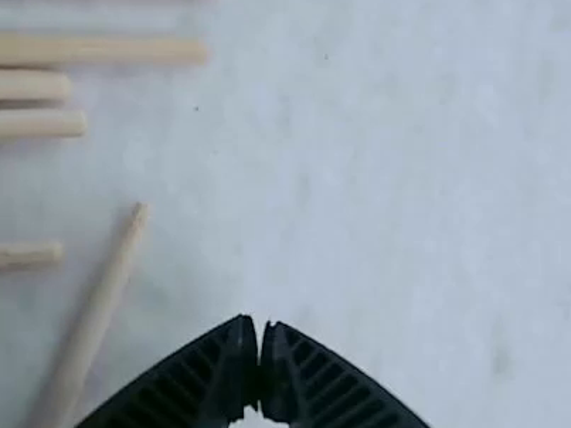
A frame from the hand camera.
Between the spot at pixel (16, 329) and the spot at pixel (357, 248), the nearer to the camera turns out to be the spot at pixel (16, 329).
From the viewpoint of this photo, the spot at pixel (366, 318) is 0.175 metres away.
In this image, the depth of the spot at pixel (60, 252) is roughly 0.147 metres.
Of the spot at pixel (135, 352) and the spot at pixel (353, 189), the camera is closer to the spot at pixel (135, 352).
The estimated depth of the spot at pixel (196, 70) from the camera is 0.164 metres.
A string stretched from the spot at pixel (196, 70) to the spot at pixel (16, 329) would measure 0.075 metres.
